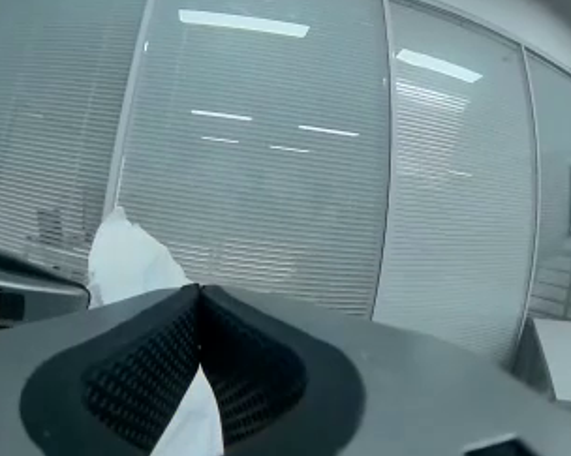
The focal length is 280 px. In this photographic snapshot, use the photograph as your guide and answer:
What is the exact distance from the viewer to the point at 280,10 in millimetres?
1029

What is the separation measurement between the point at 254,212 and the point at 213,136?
1.108ft

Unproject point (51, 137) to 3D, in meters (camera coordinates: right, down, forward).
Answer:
(-0.926, -0.313, 0.840)

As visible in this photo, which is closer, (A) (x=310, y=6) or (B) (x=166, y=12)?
(B) (x=166, y=12)

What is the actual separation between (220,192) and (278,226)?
259 mm

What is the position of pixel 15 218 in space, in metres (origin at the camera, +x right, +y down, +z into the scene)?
(-1.074, 0.043, 0.845)

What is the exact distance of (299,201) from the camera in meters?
1.140

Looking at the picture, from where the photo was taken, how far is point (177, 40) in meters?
0.922

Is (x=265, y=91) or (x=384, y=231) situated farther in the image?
(x=384, y=231)

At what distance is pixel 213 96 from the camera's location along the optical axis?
3.275 feet

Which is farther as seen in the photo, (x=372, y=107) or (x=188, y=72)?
(x=372, y=107)

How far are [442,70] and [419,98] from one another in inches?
9.75

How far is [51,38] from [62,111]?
0.382 m

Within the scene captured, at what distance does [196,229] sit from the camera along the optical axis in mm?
1049

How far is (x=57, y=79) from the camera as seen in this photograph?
802mm

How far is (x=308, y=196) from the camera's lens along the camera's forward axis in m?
1.147

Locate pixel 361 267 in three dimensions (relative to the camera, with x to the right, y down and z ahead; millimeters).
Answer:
(311, 165, 1242)

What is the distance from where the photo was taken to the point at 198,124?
0.998 metres

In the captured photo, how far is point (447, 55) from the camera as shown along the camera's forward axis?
1.290 meters

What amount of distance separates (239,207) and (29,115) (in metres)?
0.983

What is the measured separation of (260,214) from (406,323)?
827 mm
